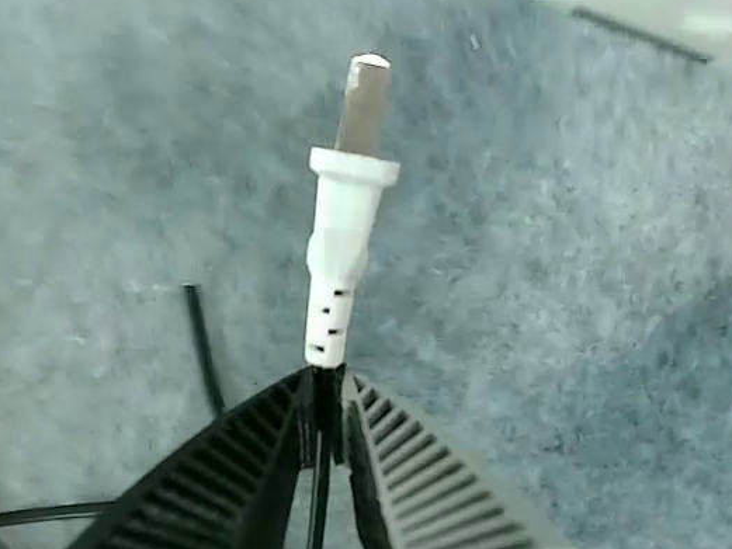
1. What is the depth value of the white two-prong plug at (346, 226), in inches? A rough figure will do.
5
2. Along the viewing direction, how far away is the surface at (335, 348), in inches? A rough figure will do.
5
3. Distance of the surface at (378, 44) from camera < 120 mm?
no
